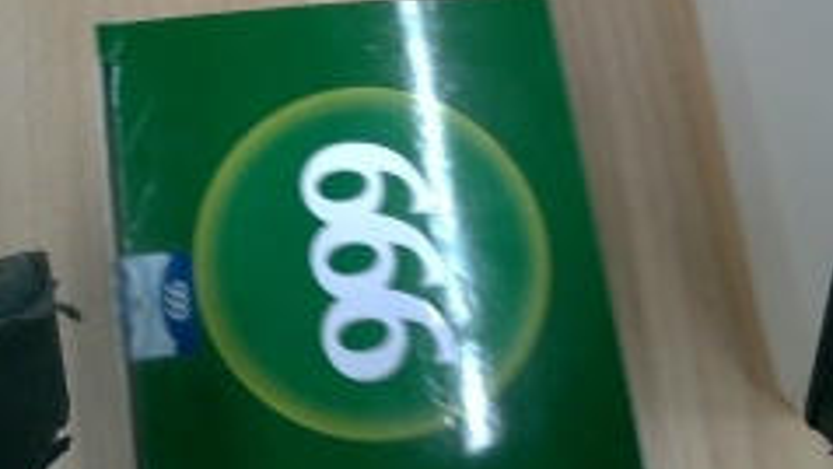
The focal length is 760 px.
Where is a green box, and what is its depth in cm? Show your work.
Location: (383, 407)
Edges: (122, 309), (591, 231)
Apparent size = sqrt((591 - 122)^2 + (309 - 231)^2) = 475 px
Real size ≈ 7.3 cm
Depth = focal length * real size / apparent size = 760 * 7.3 / 475 = 11.7 cm
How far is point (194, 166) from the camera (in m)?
0.115
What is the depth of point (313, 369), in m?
0.111
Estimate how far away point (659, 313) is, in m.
0.199
